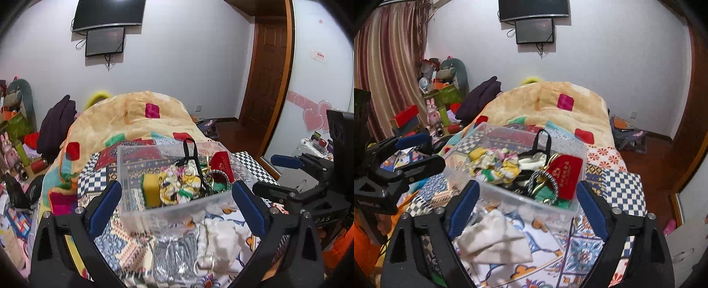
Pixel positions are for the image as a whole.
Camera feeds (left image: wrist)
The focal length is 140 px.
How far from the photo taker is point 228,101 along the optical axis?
2051 millimetres

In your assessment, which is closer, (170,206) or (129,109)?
(170,206)

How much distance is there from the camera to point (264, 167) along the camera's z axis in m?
1.23

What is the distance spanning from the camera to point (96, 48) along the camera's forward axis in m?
0.89

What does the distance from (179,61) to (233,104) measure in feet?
4.06

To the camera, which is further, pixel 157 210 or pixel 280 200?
pixel 157 210

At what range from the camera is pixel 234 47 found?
1.53 metres

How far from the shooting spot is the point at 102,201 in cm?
7.4

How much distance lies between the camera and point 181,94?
166.8 cm

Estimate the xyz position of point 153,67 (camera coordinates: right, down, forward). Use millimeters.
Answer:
(-261, -837, 1331)

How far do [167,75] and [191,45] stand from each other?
1.628 ft

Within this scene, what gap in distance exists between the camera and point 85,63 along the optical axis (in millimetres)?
969

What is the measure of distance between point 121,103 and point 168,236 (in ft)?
2.17

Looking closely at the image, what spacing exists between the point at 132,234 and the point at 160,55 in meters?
1.57

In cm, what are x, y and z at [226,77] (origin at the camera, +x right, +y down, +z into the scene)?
(73.3, -98.3, 178.2)

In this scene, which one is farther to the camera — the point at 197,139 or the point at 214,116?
the point at 214,116

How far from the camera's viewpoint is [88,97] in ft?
3.88
